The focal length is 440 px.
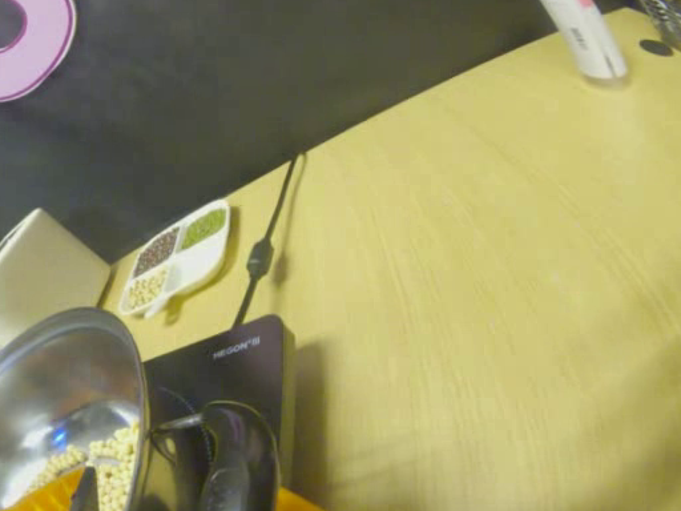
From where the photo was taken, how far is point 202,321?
14.89 inches

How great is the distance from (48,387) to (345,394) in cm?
19.2

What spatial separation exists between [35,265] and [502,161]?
529 millimetres

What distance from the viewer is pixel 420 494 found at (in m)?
0.183

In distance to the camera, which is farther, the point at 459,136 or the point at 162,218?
the point at 162,218

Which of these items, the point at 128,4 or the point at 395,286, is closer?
the point at 395,286

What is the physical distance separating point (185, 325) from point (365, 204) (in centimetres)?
21.6

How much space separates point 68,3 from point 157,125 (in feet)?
0.707

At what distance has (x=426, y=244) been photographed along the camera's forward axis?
0.321 m

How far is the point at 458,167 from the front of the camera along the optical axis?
0.371 m

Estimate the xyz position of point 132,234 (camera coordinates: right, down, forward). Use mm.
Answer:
(-307, -39, 583)

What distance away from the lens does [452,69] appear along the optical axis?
1.588 feet

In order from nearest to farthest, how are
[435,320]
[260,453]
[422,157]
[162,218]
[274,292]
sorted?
[260,453], [435,320], [274,292], [422,157], [162,218]

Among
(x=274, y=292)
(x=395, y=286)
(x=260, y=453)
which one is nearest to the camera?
(x=260, y=453)

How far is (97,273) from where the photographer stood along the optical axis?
53.3cm

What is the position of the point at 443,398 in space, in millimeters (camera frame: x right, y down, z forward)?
(63, 84, 223)

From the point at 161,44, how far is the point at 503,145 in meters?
0.381

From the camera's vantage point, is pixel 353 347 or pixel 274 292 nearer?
pixel 353 347

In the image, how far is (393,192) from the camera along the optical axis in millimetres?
390

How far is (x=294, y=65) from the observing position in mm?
461

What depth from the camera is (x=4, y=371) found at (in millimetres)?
208

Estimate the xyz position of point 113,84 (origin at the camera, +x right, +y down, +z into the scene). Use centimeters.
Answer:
(-25.0, -24.6, 43.1)

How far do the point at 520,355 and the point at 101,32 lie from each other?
1.735 feet
